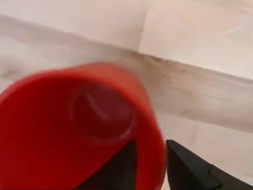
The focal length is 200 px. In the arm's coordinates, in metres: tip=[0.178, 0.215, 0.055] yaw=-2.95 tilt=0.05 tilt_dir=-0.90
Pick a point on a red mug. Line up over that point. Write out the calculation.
Red mug: at (72, 134)
Going straight down, the gripper lands at: (154, 147)
Gap right in the picture: about -0.061 m
Gap up in the picture: about -0.013 m, ignoring height (the point only appears above the landing spot because of the viewpoint)
Picture right, in the arm's axes = (cos(yaw), sin(yaw)) = (cos(-2.95), sin(-2.95)) = (-0.982, -0.190)
Picture up, in the arm's axes = (-sin(yaw), cos(yaw)) = (0.190, -0.982)
Move = gap right * picture right + gap up * picture up = -0.061 * (-0.982, -0.190) + (-0.013) * (0.190, -0.982) = (0.057, 0.024) m
Target = tip + move = (0.178, 0.215) + (0.057, 0.024) = (0.235, 0.239) m
Distance to move = sqrt(0.057^2 + 0.024^2) = 0.062 m
Already lined up (within 0.02 m)? 0.062 >= 0.02, so no
